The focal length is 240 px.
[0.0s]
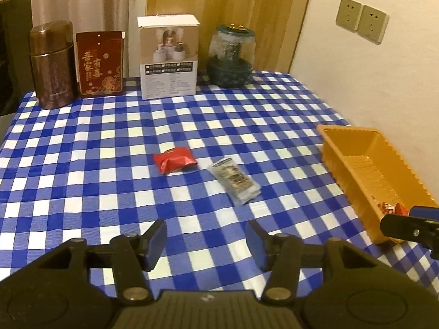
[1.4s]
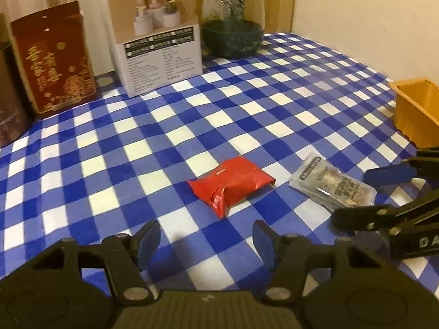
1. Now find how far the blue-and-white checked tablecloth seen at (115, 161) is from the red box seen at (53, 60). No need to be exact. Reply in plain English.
I get 192 mm.
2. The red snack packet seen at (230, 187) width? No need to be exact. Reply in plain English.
The red snack packet seen at (230, 187): about 38 mm.
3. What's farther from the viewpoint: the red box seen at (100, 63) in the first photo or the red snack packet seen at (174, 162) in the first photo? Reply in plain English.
The red box is further away.
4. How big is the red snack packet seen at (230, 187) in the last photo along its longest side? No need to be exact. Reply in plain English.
Estimated 60 mm.
